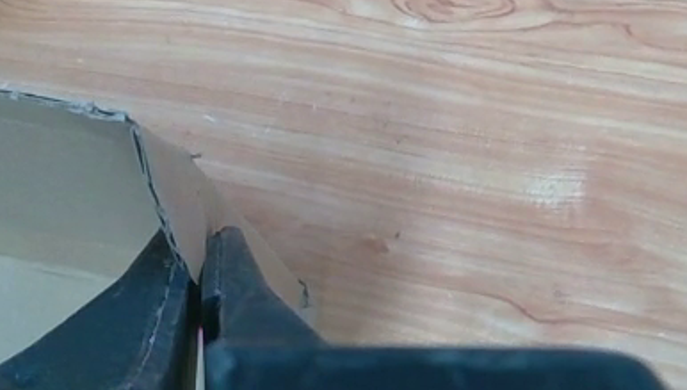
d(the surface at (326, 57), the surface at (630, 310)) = 140 millimetres
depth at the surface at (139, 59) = 308 millimetres
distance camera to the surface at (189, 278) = 110 millimetres
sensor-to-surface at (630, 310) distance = 272 millimetres
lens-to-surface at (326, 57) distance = 301 millimetres
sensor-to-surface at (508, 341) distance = 272 millimetres
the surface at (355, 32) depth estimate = 303 millimetres
